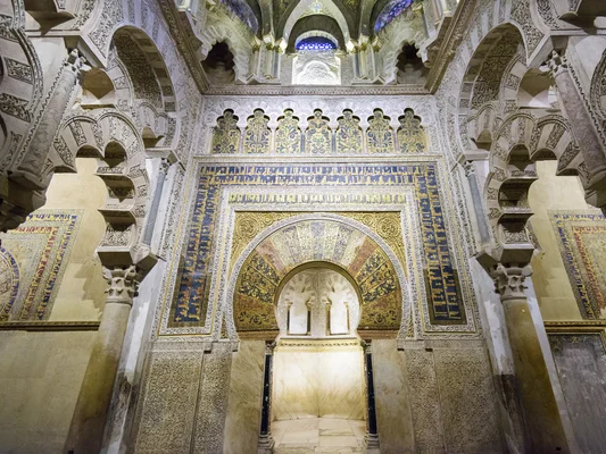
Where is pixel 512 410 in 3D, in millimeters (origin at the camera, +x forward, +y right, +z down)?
(3693, 2411, 2113)

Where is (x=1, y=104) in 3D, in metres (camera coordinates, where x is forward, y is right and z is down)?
(2.45, -2.15, -0.88)

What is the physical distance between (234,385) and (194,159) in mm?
3569

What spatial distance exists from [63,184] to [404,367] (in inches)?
236

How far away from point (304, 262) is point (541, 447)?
11.1 feet

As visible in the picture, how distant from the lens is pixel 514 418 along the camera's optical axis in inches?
144

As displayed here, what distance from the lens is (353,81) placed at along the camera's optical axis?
603 cm

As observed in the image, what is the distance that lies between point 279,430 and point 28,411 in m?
3.83

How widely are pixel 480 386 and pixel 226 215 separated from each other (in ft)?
13.7

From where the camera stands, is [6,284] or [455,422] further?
[6,284]

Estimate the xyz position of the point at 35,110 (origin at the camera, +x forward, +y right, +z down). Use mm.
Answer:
(2656, -2079, -909)

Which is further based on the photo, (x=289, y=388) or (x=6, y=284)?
(x=289, y=388)

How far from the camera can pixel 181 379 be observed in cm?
416

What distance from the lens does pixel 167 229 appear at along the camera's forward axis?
4.90 meters

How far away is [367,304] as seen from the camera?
14.6 feet

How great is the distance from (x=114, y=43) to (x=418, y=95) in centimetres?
482

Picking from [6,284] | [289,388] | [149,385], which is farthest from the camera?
[289,388]

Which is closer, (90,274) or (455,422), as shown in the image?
(455,422)

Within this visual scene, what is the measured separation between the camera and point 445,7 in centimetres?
487

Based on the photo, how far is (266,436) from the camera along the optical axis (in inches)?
164

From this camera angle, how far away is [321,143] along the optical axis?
5.66 meters

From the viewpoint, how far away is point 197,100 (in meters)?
5.96

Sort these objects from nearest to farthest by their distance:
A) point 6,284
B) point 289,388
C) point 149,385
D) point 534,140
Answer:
point 534,140 < point 149,385 < point 6,284 < point 289,388
